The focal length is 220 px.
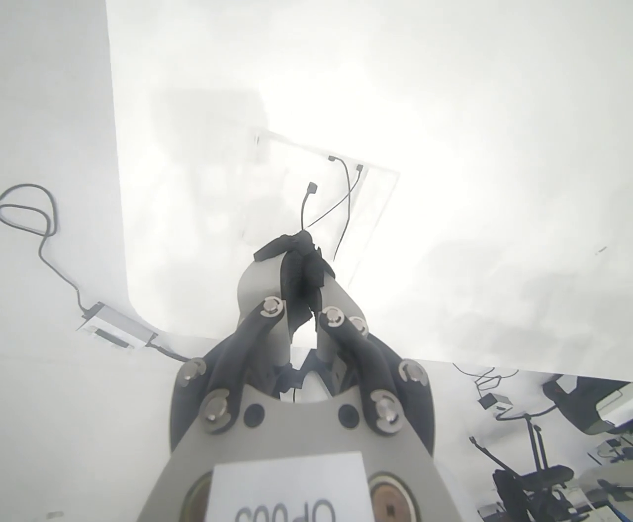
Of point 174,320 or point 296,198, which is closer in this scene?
point 296,198

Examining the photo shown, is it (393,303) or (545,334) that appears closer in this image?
(393,303)

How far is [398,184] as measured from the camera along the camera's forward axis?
186 mm

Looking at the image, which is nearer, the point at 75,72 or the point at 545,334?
the point at 545,334

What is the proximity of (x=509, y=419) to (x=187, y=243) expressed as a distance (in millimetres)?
3326

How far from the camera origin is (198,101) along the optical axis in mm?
142

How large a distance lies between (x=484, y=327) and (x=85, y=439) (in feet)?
7.534

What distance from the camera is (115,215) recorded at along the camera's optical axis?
814 mm

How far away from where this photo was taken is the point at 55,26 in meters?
0.580

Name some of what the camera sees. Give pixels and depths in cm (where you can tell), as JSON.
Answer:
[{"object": "power adapter", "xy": [115, 327], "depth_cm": 98.8}, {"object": "black zip tie", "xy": [312, 189]}]

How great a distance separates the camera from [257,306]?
0.309 feet

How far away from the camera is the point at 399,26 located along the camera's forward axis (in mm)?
137

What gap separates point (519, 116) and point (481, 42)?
0.065 m

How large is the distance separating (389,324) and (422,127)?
209 millimetres

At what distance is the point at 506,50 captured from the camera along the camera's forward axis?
149 millimetres

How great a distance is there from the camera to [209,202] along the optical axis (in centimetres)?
17.4

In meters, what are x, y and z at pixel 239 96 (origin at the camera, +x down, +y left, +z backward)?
(-0.106, 0.043, -0.144)

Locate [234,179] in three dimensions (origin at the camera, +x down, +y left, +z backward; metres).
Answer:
(-0.061, 0.053, -0.168)
